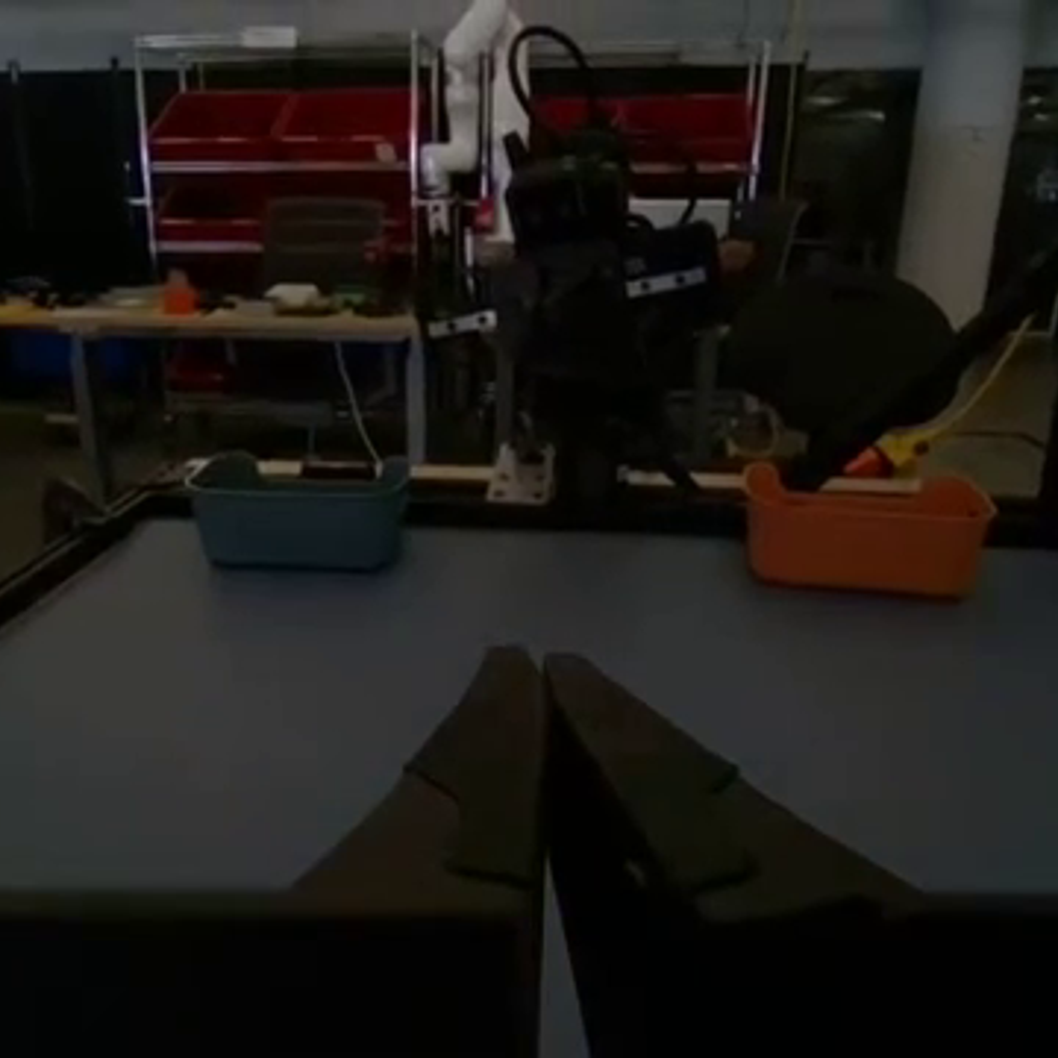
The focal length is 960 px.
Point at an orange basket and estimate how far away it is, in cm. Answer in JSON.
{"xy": [874, 542], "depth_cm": 60.9}
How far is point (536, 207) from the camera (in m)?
0.581
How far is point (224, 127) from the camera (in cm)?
379.2
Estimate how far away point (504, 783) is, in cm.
7.4
